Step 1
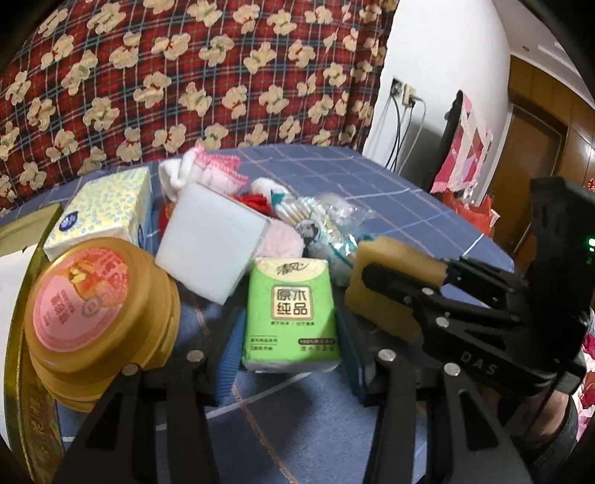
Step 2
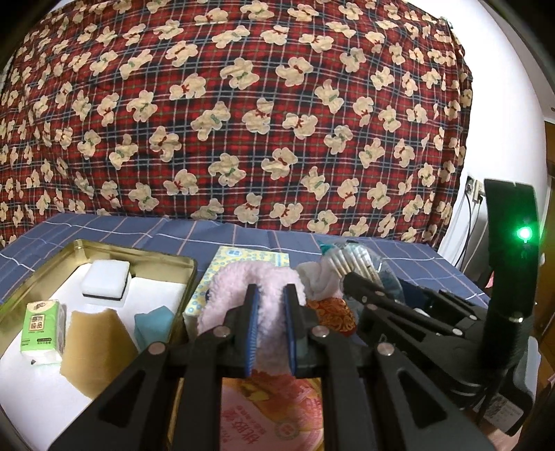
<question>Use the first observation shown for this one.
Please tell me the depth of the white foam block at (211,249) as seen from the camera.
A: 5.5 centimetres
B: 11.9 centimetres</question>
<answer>B</answer>
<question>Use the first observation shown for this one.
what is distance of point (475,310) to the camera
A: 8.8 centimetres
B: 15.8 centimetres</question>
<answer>A</answer>
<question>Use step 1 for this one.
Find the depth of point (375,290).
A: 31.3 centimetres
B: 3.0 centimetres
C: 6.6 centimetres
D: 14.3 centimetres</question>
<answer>D</answer>
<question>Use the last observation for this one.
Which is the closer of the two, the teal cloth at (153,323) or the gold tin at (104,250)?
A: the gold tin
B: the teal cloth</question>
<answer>B</answer>
